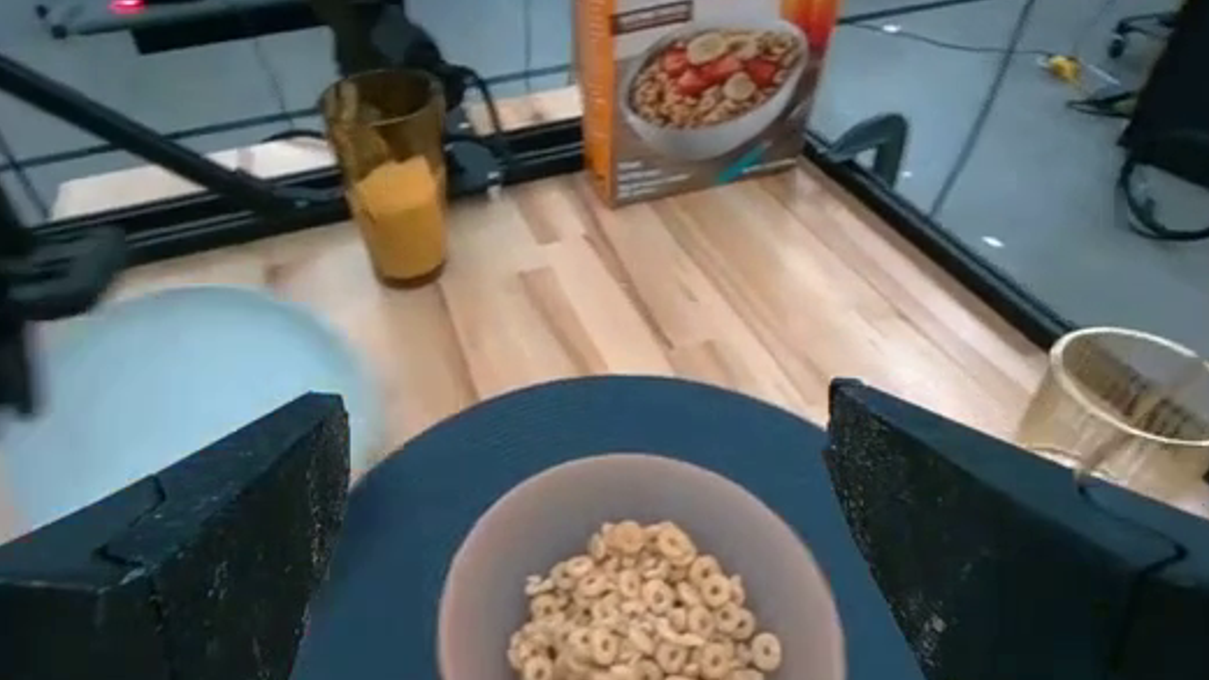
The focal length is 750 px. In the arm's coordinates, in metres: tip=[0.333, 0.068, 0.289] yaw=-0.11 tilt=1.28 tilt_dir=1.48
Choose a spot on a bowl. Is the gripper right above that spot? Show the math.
Bowl: at (602, 576)
Going straight down, the gripper lands: below the image
Offset right in the image ≈ 0.008 m
Offset up in the image ≈ 0.137 m
Image right, in the arm's axes = (cos(yaw), sin(yaw)) = (cos(-0.11), sin(-0.11)) = (0.994, -0.110)
Image up, in the arm's axes = (-sin(yaw), cos(yaw)) = (0.110, 0.994)
Move = offset right · image right + offset up · image up = 0.008 · (0.994, -0.110) + 0.137 · (0.110, 0.994) = (0.023, 0.135) m
New position = tip + move = (0.333, 0.068) + (0.023, 0.135) = (0.356, 0.203) m
Distance to move = √(0.023² + 0.135²) = 0.137 m
Lined up (within 0.02 m)? 0.137 ≥ 0.02, so no
